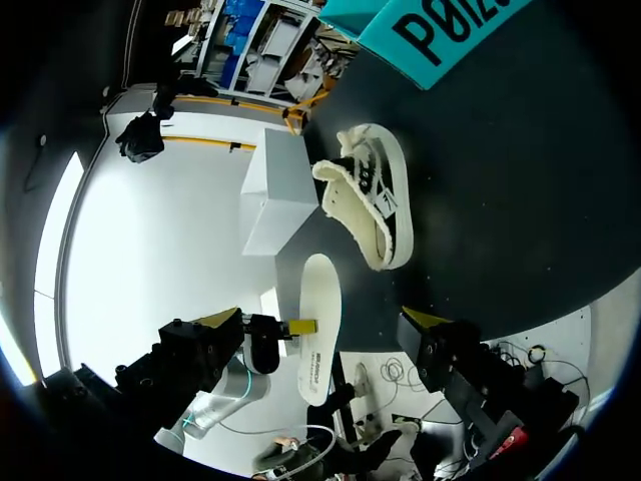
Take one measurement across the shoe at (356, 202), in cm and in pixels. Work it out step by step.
Physical span ≈ 13.9 cm
Endpoints: (325, 212), (408, 188)
Span in the image = sqrt((408 - 325)^2 + (212 - 188)^2) = 86 px
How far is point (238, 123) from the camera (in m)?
1.901
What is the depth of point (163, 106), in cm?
121.6
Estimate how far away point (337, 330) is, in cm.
26.9
